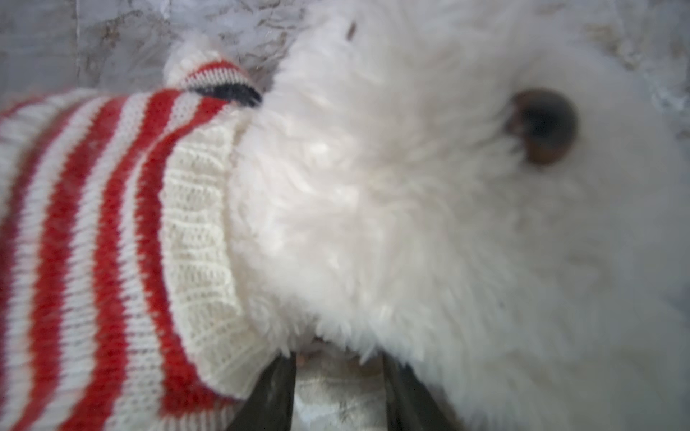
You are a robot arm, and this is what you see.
Is the red-and-white striped sweater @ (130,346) less than 10 centimetres from the gripper's fingertips? (Y/N)
Answer: Y
